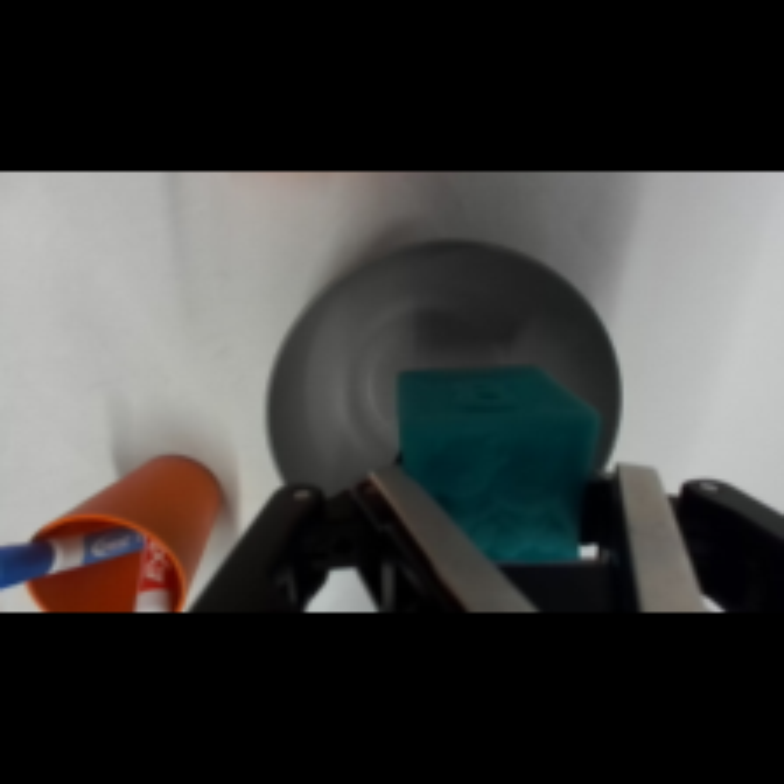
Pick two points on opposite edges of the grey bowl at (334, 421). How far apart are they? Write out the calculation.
Real size ~ 16.2 cm
Edge pixels: (275, 377), (609, 346)
Size in pixels = sqrt((609 - 275)**2 + (377 - 346)**2) = 335 px
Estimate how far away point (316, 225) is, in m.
0.235
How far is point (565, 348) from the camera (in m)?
0.223
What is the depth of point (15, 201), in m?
0.228
